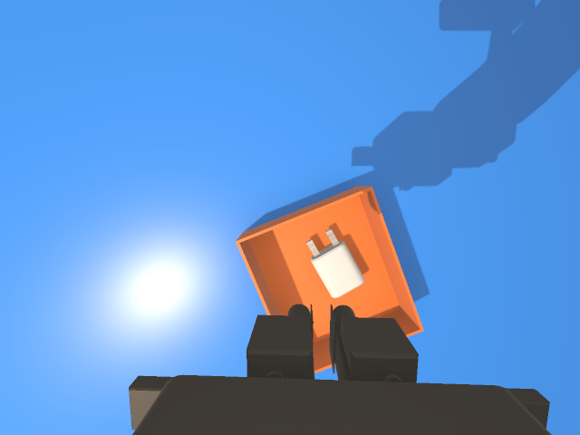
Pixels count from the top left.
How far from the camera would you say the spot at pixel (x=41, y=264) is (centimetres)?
about 28.7 centimetres
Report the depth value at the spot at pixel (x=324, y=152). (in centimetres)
about 28.3 centimetres
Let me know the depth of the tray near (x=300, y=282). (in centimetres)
about 29.5 centimetres
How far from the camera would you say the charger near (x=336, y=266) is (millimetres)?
about 273 millimetres
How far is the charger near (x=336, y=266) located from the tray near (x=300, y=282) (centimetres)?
about 4.6 centimetres
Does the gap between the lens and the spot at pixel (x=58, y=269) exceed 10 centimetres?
yes
